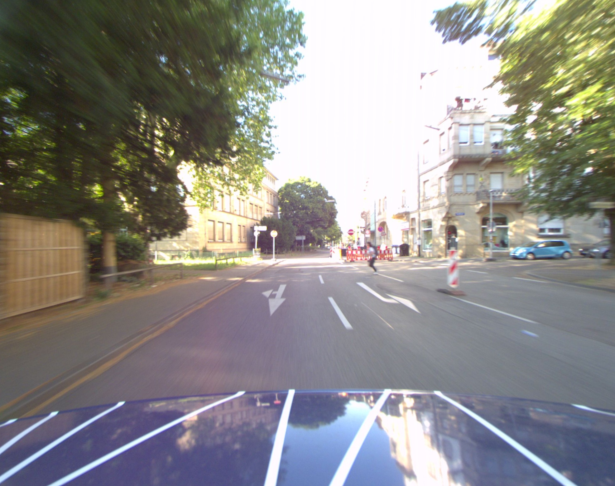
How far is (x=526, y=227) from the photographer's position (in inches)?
986

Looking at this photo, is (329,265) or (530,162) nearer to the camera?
(530,162)

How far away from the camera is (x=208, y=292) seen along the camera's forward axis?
9521mm

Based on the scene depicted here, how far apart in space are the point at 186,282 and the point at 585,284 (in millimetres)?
15259

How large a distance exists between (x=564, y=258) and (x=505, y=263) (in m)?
4.17

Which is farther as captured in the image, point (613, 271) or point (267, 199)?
point (267, 199)

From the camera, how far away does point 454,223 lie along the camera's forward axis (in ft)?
84.6

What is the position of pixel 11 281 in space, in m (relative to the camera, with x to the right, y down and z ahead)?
(-5.16, 0.68, 4.63)

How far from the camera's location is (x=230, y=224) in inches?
1535

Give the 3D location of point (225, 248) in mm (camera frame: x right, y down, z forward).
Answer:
(-10878, 782, 36537)

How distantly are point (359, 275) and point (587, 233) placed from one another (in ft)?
73.8

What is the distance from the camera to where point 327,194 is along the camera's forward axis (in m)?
63.7

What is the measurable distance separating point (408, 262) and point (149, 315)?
897 inches

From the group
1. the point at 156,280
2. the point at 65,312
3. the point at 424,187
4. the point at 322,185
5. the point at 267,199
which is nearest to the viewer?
the point at 65,312

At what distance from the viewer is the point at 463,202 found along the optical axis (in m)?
25.2

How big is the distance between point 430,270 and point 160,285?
1494 cm

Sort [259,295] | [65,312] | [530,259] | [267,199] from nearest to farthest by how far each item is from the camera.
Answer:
1. [65,312]
2. [259,295]
3. [530,259]
4. [267,199]

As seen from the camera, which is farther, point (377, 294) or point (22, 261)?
point (377, 294)

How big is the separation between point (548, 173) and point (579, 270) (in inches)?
215

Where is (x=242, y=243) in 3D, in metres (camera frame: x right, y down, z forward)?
(-10.04, 0.17, 42.67)

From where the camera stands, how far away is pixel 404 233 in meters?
34.8

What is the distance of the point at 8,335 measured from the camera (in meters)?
4.52

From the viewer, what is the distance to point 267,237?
44094 millimetres
